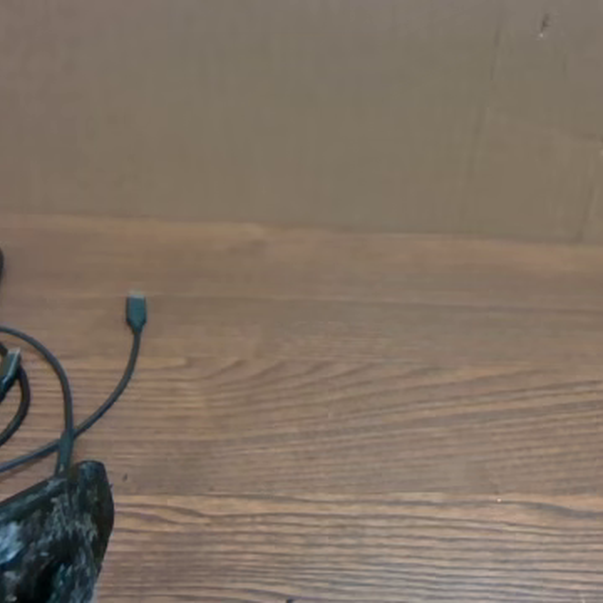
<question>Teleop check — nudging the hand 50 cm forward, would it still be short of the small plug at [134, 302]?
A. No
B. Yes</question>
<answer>A. No</answer>
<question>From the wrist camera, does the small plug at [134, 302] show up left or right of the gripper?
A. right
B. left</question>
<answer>B. left</answer>
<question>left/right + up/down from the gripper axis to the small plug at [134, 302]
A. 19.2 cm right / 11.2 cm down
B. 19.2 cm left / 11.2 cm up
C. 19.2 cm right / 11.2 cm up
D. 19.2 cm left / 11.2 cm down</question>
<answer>D. 19.2 cm left / 11.2 cm down</answer>
